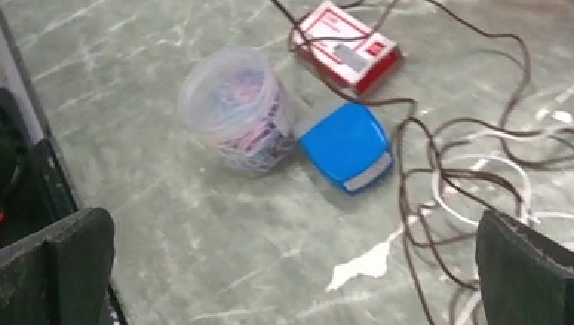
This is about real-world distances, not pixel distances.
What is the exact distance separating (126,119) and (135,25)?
0.320ft

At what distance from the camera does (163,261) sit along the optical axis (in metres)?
0.390

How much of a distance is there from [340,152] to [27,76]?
330 millimetres

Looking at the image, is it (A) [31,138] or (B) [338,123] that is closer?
(B) [338,123]

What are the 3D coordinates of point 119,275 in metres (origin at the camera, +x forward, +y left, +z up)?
(0.400, 0.102, -0.069)

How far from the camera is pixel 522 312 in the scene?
0.371 feet

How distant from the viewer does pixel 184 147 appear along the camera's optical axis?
43.3 centimetres

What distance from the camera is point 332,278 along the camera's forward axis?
33.8cm

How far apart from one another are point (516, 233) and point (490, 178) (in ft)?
0.706

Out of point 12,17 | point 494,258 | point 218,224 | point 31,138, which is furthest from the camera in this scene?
point 12,17

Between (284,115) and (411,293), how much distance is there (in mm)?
123

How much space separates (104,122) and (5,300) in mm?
394

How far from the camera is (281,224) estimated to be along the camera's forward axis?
36.9 centimetres

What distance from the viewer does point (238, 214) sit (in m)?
0.385

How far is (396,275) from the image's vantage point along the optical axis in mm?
324

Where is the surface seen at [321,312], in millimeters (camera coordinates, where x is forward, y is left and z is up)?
(331, -18, -77)

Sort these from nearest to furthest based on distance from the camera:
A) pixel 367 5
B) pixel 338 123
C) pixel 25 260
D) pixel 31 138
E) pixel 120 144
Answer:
pixel 25 260, pixel 338 123, pixel 367 5, pixel 120 144, pixel 31 138

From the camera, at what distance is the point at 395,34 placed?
406mm

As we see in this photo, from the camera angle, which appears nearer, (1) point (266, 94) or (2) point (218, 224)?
(1) point (266, 94)

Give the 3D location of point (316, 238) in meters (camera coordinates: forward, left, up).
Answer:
(0.355, -0.017, -0.041)

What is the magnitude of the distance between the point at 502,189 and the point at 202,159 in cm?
19.1

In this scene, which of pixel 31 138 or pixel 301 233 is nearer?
pixel 301 233

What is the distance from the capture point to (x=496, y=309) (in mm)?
131
